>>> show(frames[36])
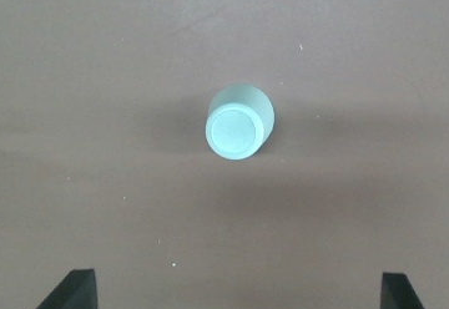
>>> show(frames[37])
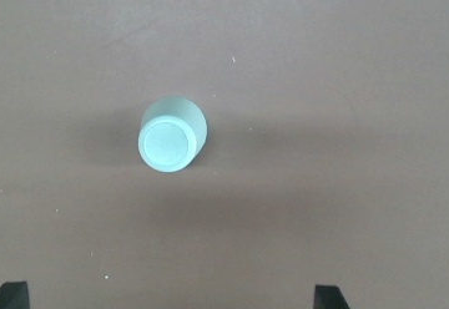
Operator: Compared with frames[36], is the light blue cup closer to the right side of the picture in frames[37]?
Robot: no
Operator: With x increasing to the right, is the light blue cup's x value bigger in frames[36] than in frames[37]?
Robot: yes
